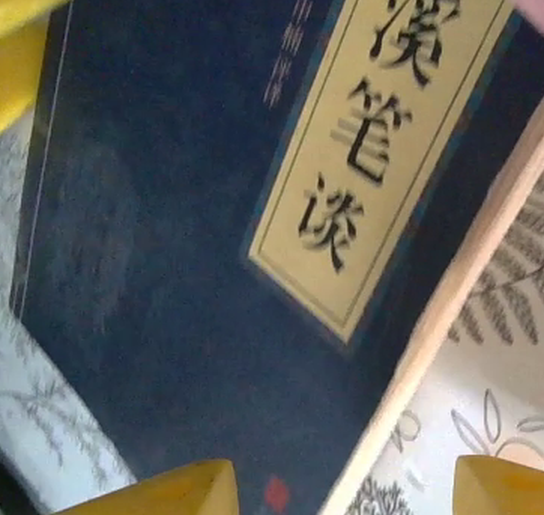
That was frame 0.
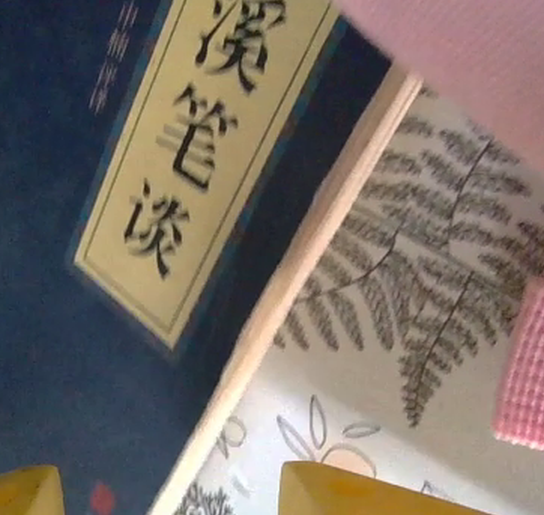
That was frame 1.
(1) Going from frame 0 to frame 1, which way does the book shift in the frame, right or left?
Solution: Left.
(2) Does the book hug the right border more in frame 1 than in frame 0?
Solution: No.
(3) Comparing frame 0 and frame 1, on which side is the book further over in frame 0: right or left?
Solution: Right.
